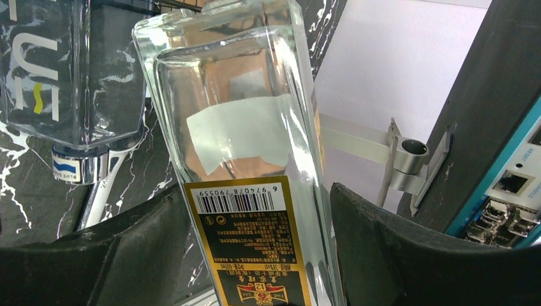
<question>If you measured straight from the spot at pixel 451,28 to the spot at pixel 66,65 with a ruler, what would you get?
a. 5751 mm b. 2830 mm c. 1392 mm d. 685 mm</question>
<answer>d. 685 mm</answer>
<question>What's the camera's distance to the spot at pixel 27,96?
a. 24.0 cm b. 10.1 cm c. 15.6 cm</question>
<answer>c. 15.6 cm</answer>
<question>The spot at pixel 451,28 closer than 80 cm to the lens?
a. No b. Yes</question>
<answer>b. Yes</answer>
